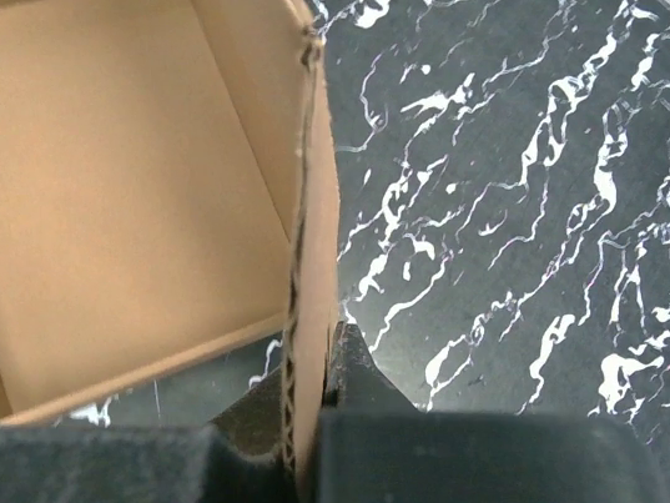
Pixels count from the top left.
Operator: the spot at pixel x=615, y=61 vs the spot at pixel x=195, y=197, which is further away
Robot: That would be the spot at pixel x=615, y=61.
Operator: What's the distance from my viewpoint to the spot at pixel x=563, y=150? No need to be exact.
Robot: I'd estimate 395 mm.
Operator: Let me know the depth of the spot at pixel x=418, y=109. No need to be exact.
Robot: Its depth is about 384 mm.
